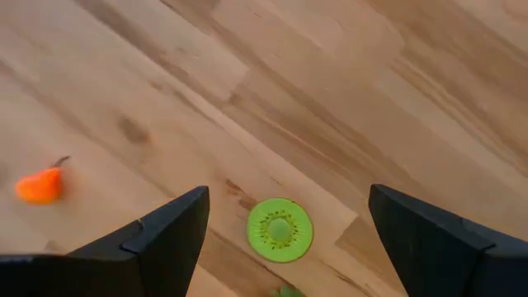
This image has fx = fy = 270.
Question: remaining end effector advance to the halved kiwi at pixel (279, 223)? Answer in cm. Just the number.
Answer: 7.1

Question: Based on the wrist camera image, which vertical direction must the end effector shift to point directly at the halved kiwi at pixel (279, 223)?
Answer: down

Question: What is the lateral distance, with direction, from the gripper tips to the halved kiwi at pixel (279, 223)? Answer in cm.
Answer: left 0.3

